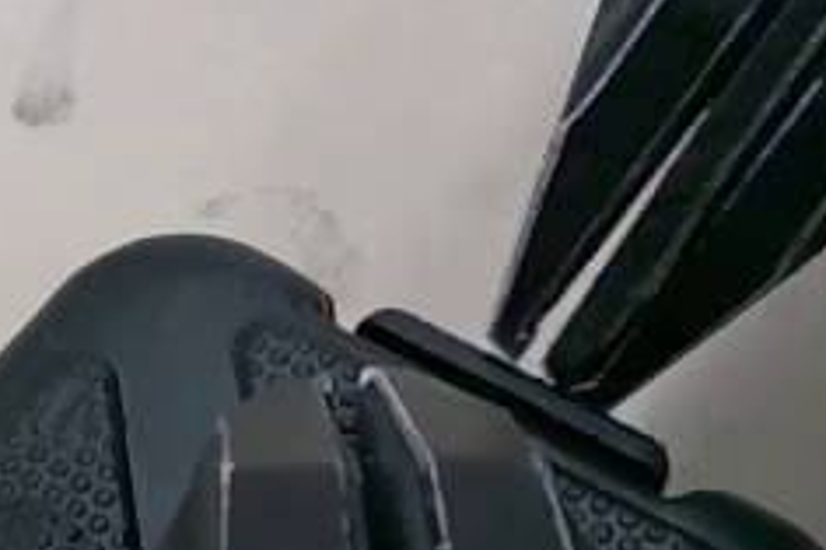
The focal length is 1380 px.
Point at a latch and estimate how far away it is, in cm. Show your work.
Pixel: (512, 369)
Endpoints: (372, 314), (665, 477)
Span in the image = √((665 − 372)² + (477 − 314)²) = 335 px
Real span ≈ 2.9 cm
Depth = focal length × real span ÷ span in the image = 1380 × 2.9 ÷ 335 = 11.9 cm
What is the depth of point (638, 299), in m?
0.115
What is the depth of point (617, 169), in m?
0.114
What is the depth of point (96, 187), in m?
0.193
